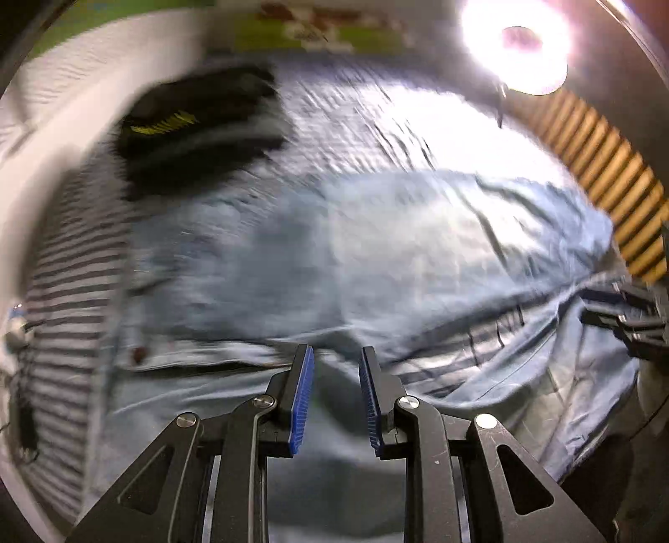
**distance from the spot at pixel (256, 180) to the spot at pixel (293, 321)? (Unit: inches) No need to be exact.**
Approximately 8 in.

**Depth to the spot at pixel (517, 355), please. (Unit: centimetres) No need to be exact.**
Approximately 23 cm.

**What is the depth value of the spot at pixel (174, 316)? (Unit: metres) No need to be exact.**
Approximately 0.22 m.

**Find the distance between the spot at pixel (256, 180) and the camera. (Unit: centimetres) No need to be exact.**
Approximately 31 cm.

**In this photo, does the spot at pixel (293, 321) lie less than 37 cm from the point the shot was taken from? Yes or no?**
Yes.

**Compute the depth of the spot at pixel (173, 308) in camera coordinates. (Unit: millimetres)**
Approximately 222 mm.

